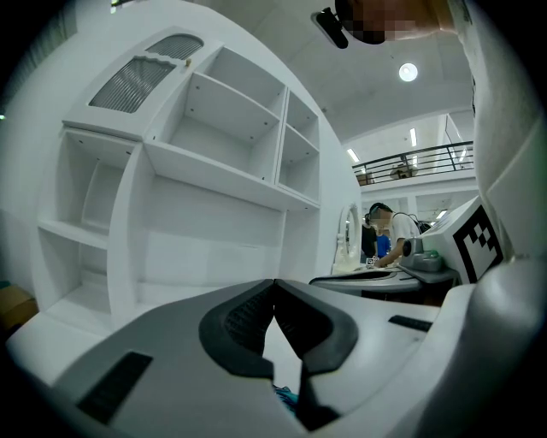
Comparing the point at <344, 267> with the point at <212, 136>, the object at greater depth is the point at <344, 267>.
Comparing the point at <351, 132> with the point at <325, 146>, the object at greater depth is the point at <351, 132>.
Comparing the point at <359, 231> with the point at <281, 172>, the object at greater depth is the point at <359, 231>.
In this image, the depth of the point at <273, 265> is roughly 75 cm.
The vector from the point at <212, 136> to the point at <351, 132> has a length of 562 cm.
